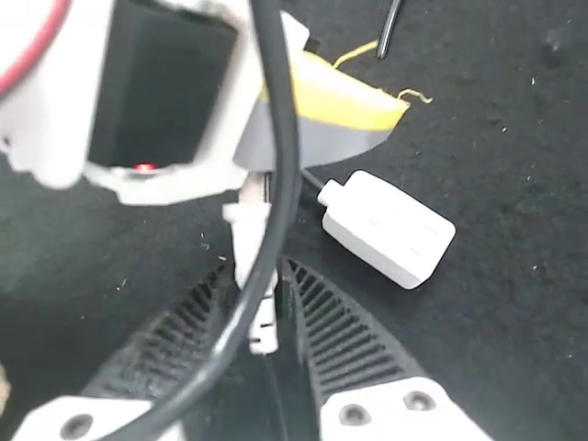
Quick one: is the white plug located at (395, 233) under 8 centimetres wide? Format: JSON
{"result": true}
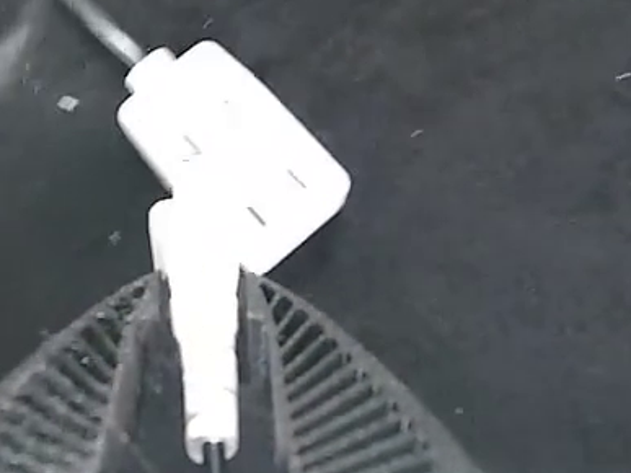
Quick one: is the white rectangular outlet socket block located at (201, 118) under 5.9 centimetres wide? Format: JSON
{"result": true}
